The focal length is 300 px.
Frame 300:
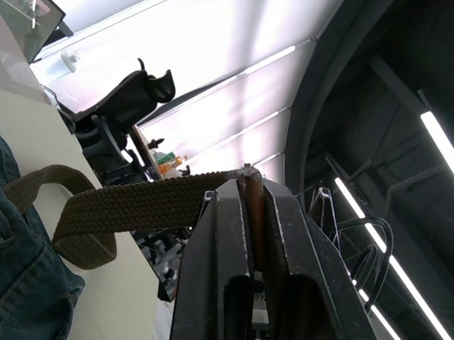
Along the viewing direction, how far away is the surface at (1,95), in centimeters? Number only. 37.5
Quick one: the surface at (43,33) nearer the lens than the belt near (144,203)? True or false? false
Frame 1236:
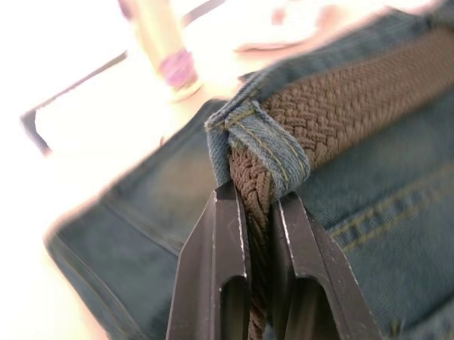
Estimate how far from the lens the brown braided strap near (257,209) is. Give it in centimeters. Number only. 7.5
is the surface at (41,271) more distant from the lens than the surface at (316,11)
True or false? false
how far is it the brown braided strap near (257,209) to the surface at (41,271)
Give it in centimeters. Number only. 26.8
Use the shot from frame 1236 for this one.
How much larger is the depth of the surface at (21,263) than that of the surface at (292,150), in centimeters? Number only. 19.4
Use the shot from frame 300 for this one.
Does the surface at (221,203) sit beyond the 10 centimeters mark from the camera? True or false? false
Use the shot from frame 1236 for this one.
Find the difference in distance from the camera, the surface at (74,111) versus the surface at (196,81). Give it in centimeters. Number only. 11.3
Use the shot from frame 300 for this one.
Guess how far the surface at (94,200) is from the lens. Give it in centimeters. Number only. 17.2
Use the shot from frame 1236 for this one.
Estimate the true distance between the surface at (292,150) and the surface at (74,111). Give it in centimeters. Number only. 56.8
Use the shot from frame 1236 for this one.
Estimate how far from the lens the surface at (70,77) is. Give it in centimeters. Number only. 58.4
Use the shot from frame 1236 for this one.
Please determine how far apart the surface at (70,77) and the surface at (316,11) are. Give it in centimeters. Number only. 47.3
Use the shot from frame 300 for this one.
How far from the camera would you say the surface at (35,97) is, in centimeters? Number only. 49.4
